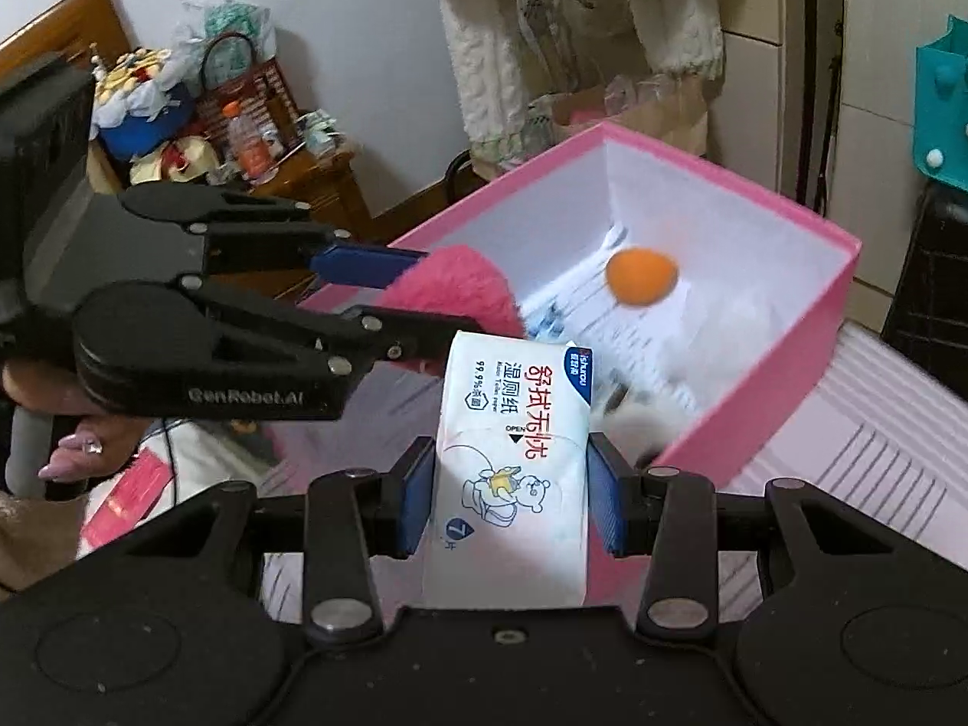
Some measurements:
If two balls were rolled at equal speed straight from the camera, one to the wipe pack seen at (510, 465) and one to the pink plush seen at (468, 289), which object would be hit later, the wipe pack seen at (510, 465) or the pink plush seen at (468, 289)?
The pink plush

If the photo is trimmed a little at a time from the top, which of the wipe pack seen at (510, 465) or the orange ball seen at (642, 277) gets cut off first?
The orange ball

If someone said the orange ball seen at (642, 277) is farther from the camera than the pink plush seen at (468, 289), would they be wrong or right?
Right

